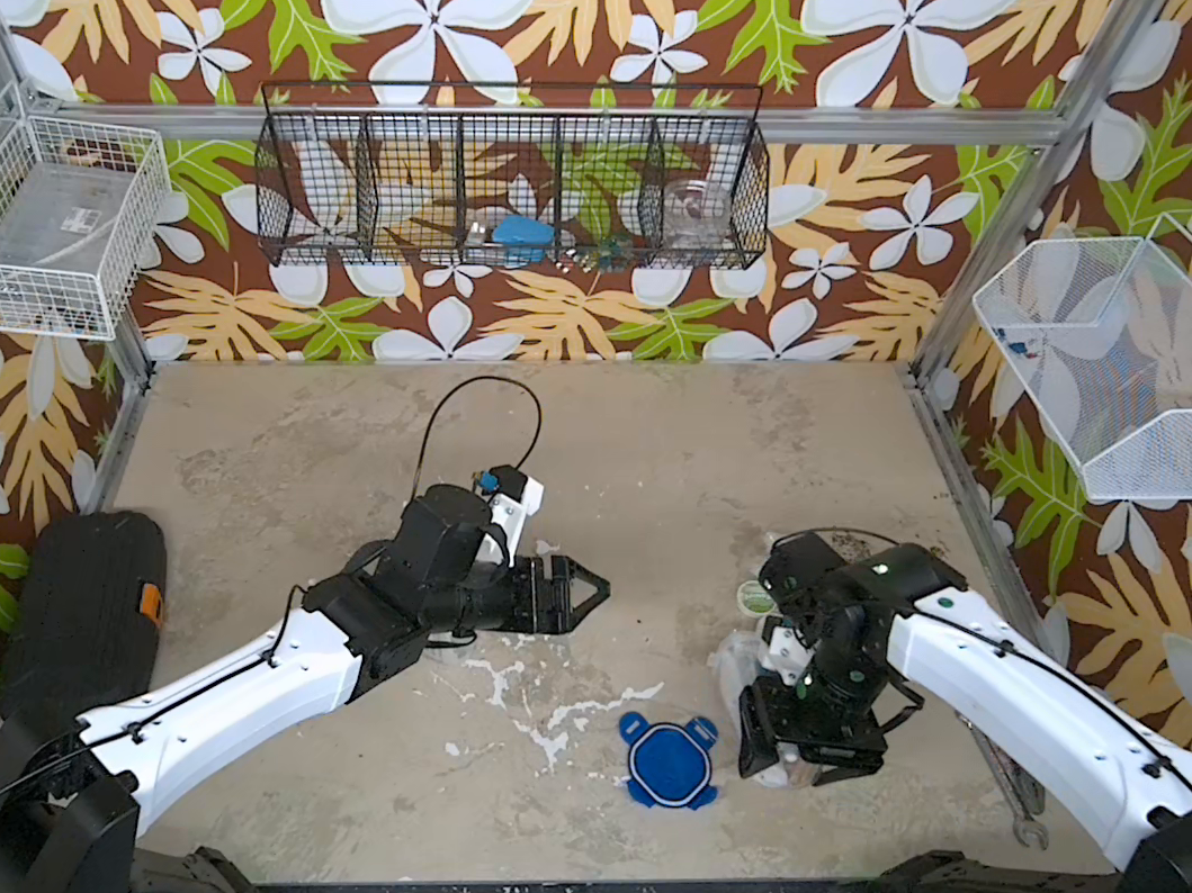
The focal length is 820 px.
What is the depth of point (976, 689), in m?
0.520
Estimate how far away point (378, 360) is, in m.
1.277
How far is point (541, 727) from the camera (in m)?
0.894
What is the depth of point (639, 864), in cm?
81.1
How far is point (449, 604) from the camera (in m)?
0.670
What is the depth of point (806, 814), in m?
0.838
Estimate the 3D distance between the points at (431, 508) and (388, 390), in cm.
60.9
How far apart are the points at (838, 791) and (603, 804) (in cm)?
24.4
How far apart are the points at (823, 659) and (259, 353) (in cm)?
91.8
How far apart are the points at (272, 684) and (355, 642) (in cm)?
6.7
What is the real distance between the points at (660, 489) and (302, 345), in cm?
57.7
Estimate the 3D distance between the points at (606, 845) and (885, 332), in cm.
84.2
